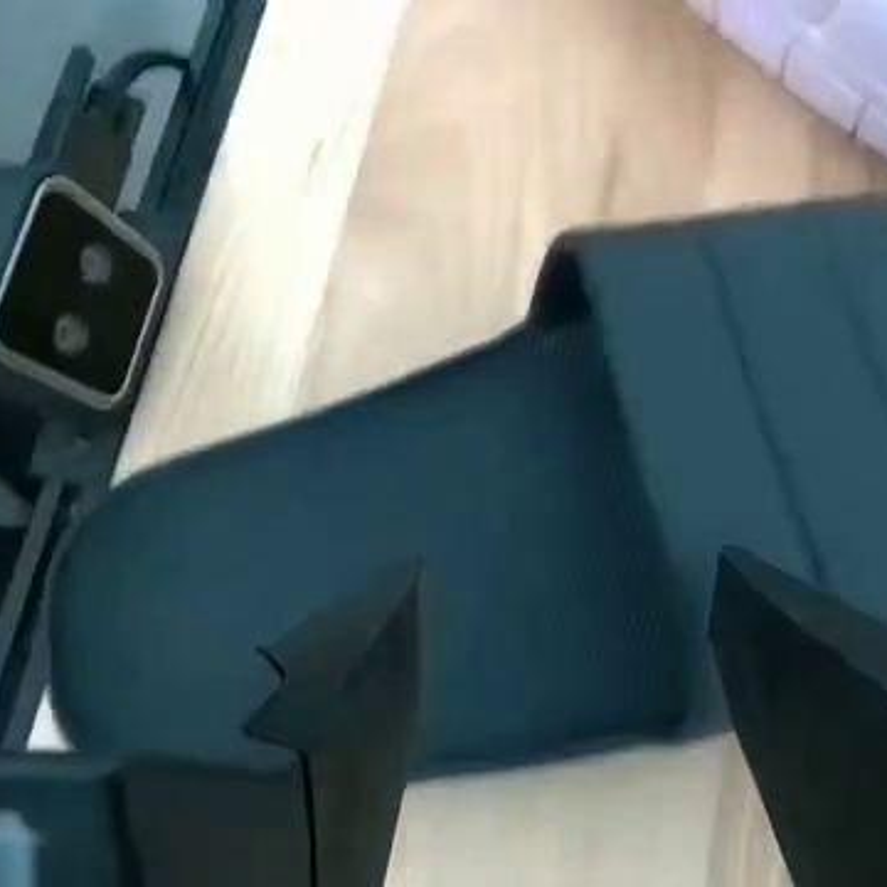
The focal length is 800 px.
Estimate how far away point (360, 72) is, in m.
0.235
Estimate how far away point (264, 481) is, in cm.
17.9
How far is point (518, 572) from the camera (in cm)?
16.3
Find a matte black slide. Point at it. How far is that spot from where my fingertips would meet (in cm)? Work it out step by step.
Where the fingertips would meet: at (566, 584), depth ≈ 10.9 cm
Matte black slide: at (875, 390), depth ≈ 14.1 cm
Forward = object depth − fingertip depth = 14.1 − 10.9 = 3.2 cm
Right of the fingertips ≈ 5.8 cm
Down from the fingertips ≈ -2.9 cm
Total distance = √(forward² + right² + down²) = √(3.2² + 5.8² + (-2.9)²) = 7.2 cm
